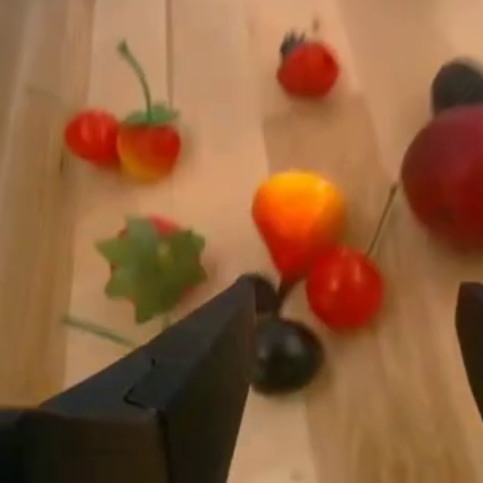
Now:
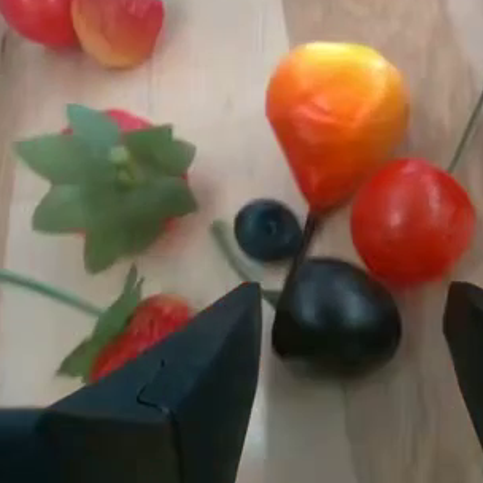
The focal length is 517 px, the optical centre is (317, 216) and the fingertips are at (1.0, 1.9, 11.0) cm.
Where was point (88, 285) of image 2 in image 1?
[131, 333]
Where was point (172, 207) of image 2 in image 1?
[190, 280]
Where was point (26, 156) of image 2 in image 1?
[102, 251]
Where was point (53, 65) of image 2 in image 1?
[100, 178]
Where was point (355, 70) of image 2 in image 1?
[308, 191]
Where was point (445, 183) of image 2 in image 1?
[364, 263]
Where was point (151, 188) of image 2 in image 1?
[178, 269]
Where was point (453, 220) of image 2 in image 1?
[369, 288]
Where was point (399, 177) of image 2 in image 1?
[336, 260]
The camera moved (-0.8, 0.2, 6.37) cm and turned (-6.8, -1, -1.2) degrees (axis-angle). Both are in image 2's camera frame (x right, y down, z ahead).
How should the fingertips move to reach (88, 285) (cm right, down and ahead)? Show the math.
In image 1: (131, 333)
Lens distortion: small
Without the rotation = (131, 333) rotated by (6.8, 1, 1.2) degrees = (143, 266)
Shift in x = 143 − 88 = 55 px
Pixels from centre = 143 − 317 = -174 px
Depth = (focal length × move right − pixels from centre × move ahead) / shift = (517 × (-0.8) − (-174) × 6.37) / 55 = (-413.6 − (-1108.38)) / 55 = 694.78 / 55 = 12.6 cm
Right of the camera = (x − centre x) × depth / focal length = (88 − 317) × 12.6 / 517 = -5.6 cm
Down from the camera = (y − centre y) × depth / focal length = (285 − 216) × 12.6 / 517 = 1.7 cm
From the fingertips = (right, down, depth) − fingertips = (-5.6, 1.7, 12.6) − (1.0, 1.9, 11.0) = (-6.6, -0.2, 1.6) cm
Between the fingers? no
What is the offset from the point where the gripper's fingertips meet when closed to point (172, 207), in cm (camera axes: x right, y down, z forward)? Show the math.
In image 1: (190, 280)
Lens distortion: small
Without the rotation = (190, 280) rotated by (6.8, 1, 1.2) degrees = (200, 216)
Shift in x = 200 − 172 = 28 px
Pixels from centre = 200 − 317 = -117 px
Depth = (focal length × move right − pixels from centre × move ahead) / shift = (517 × (-0.8) − (-117) × 6.37) / 28 = (-413.6 − (-745.29)) / 28 = 331.69 / 28 = 11.8 cm
Right of the camera = (x − centre x) × depth / focal length = (172 − 317) × 11.8 / 517 = -3.3 cm
Down from the camera = (y − centre y) × depth / focal length = (207 − 216) × 11.8 / 517 = -0.2 cm
From the fingertips = (right, down, depth) − fingertips = (-3.3, -0.2, 11.8) − (1.0, 1.9, 11.0) = (-4.3, -2.1, 0.8) cm
Between the fingers? maybe
